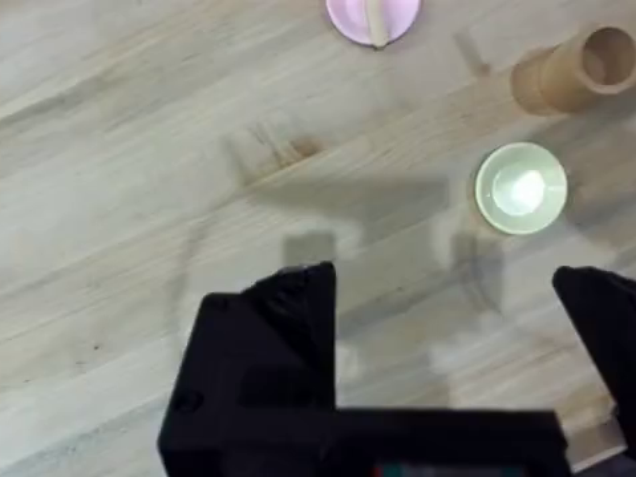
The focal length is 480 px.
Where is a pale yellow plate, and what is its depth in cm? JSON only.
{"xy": [519, 181], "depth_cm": 42.3}
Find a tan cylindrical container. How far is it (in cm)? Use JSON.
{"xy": [590, 68], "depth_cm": 40.4}
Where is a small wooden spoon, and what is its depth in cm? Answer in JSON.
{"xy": [377, 27], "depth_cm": 40.7}
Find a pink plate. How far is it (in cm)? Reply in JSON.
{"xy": [404, 20], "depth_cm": 40.9}
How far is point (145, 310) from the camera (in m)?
0.423
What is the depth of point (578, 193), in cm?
42.9
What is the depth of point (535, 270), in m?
0.431
